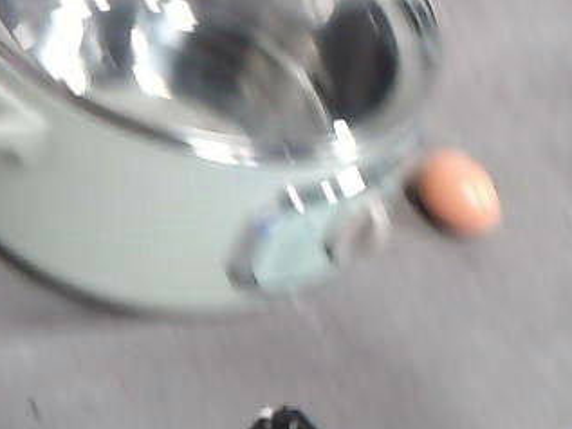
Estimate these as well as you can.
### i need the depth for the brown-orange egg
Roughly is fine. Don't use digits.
Five hundred thirty-six millimetres.

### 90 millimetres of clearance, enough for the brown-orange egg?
Yes.

